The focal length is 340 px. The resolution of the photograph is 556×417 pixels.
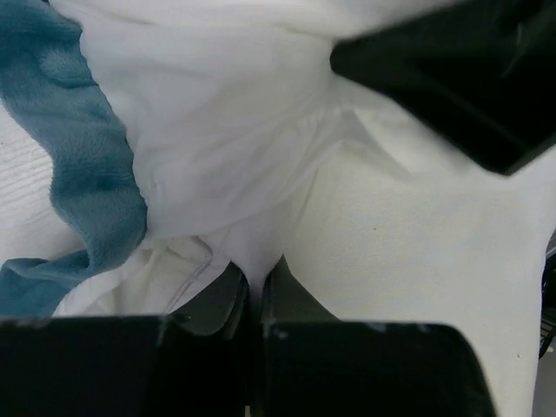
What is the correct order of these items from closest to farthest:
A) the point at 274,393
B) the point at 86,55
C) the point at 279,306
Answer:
the point at 274,393
the point at 279,306
the point at 86,55

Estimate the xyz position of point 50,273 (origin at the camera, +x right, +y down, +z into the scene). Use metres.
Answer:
(-0.083, 0.022, 0.124)

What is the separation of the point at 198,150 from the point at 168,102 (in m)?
0.021

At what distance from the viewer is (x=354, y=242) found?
157mm

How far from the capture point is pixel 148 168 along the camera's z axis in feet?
0.435

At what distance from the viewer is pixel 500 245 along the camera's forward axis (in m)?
0.175

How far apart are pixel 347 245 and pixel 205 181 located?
70 millimetres

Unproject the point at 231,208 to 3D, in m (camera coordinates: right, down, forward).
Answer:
(-0.018, -0.002, 0.136)

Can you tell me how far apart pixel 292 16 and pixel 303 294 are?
0.331 feet

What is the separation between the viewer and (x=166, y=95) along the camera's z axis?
12.9 centimetres

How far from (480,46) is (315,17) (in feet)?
0.190

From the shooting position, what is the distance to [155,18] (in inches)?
4.92

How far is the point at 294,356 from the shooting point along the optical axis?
31mm

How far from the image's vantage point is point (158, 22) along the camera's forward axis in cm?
12.5

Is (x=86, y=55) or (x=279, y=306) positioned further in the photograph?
(x=86, y=55)

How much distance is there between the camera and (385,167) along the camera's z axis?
0.512 ft

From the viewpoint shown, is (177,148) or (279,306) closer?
(279,306)

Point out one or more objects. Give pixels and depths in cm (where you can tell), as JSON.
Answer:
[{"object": "white pillowcase", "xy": [226, 156], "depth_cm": 13.2}, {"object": "ruffle", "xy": [95, 165]}]
